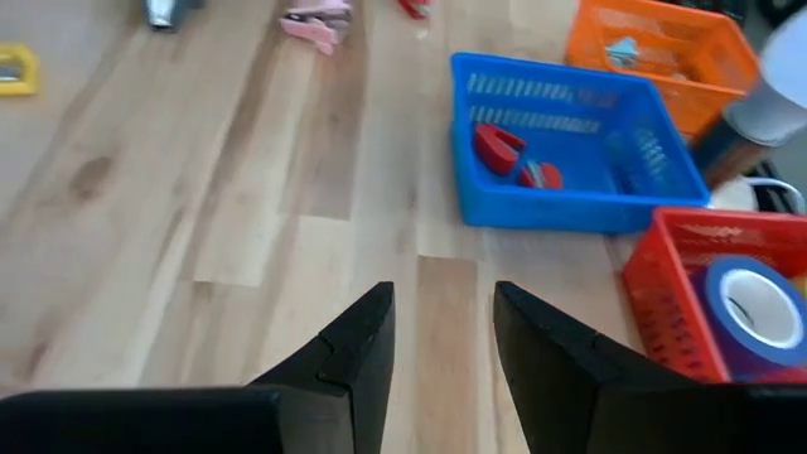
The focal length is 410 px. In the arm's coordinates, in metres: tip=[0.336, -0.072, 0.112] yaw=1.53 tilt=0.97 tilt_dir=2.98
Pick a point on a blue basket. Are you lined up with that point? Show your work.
Blue basket: at (589, 119)
Where the gripper would land if lowered vertically: (389, 395)
Gap right in the image ≈ 0.146 m
Gap up in the image ≈ 0.203 m
Image right, in the arm's axes = (cos(yaw), sin(yaw)) = (cos(1.53), sin(1.53)) = (0.041, 0.999)
Image up, in the arm's axes = (-sin(yaw), cos(yaw)) = (-0.999, 0.041)
Move = gap right × image right + gap up × image up = 0.146 × (0.041, 0.999) + 0.203 × (-0.999, 0.041) = (-0.197, 0.154) m
Target = tip + move = (0.336, -0.072) + (-0.197, 0.154) = (0.139, 0.082) m
Length of the move = √((-0.197)² + 0.154²) = 0.250 m
Lined up (within 0.02 m)? 0.250 ≥ 0.02, so no
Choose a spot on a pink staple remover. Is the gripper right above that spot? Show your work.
Pink staple remover: at (315, 20)
Where the gripper would land if lowered vertically: (389, 395)
Gap right in the image ≈ -0.075 m
Gap up in the image ≈ 0.280 m
Image right, in the arm's axes = (cos(yaw), sin(yaw)) = (cos(1.53), sin(1.53)) = (0.041, 0.999)
Image up, in the arm's axes = (-sin(yaw), cos(yaw)) = (-0.999, 0.041)
Move = gap right × image right + gap up × image up = -0.075 × (0.041, 0.999) + 0.280 × (-0.999, 0.041) = (-0.283, -0.063) m
Target = tip + move = (0.336, -0.072) + (-0.283, -0.063) = (0.053, -0.135) m
Length of the move = √((-0.283)² + (-0.063)²) = 0.290 m
Lined up (within 0.02 m)? 0.290 ≥ 0.02, so no
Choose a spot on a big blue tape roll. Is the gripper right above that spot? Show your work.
Big blue tape roll: at (752, 302)
Where the gripper would land if lowered vertically: (389, 395)
Gap right in the image ≈ 0.202 m
Gap up in the image ≈ 0.050 m
Image right, in the arm's axes = (cos(yaw), sin(yaw)) = (cos(1.53), sin(1.53)) = (0.041, 0.999)
Image up, in the arm's axes = (-sin(yaw), cos(yaw)) = (-0.999, 0.041)
Move = gap right × image right + gap up × image up = 0.202 × (0.041, 0.999) + 0.050 × (-0.999, 0.041) = (-0.042, 0.204) m
Target = tip + move = (0.336, -0.072) + (-0.042, 0.204) = (0.294, 0.132) m
Length of the move = √((-0.042)² + 0.204²) = 0.208 m
Lined up (within 0.02 m)? 0.208 ≥ 0.02, so no
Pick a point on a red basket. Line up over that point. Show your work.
Red basket: at (690, 235)
Where the gripper would land if lowered vertically: (389, 395)
Gap right in the image ≈ 0.177 m
Gap up in the image ≈ 0.090 m
Image right, in the arm's axes = (cos(yaw), sin(yaw)) = (cos(1.53), sin(1.53)) = (0.041, 0.999)
Image up, in the arm's axes = (-sin(yaw), cos(yaw)) = (-0.999, 0.041)
Move = gap right × image right + gap up × image up = 0.177 × (0.041, 0.999) + 0.090 × (-0.999, 0.041) = (-0.083, 0.181) m
Target = tip + move = (0.336, -0.072) + (-0.083, 0.181) = (0.253, 0.109) m
Length of the move = √((-0.083)² + 0.181²) = 0.199 m
Lined up to begin with (within 0.02 m)? 0.199 ≥ 0.02, so no
